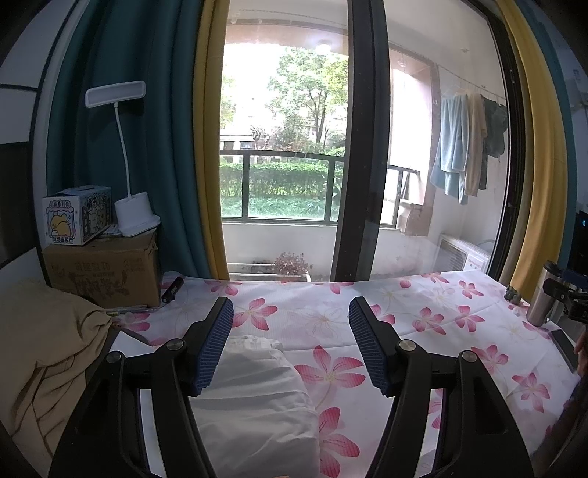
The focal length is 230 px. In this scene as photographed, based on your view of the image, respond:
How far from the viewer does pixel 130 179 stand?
42.9cm

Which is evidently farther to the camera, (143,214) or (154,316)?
(143,214)

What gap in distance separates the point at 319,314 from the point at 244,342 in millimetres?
168

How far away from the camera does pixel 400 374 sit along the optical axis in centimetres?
6.1

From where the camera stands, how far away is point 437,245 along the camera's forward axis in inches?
80.28

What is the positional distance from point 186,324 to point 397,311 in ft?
1.43

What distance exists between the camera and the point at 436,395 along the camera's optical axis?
0.753ft

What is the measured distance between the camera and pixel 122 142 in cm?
37.3

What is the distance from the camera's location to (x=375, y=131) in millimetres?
511

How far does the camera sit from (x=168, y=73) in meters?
0.30

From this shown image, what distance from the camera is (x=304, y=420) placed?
0.17 m

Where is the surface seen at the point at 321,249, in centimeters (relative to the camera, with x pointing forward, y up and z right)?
(197.3, -7.3, 25.5)

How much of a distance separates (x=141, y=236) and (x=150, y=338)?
0.20 metres

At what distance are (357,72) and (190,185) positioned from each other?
0.48m

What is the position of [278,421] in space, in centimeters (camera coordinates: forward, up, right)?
(16.9, -17.5, -1.3)

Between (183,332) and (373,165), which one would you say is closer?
(183,332)
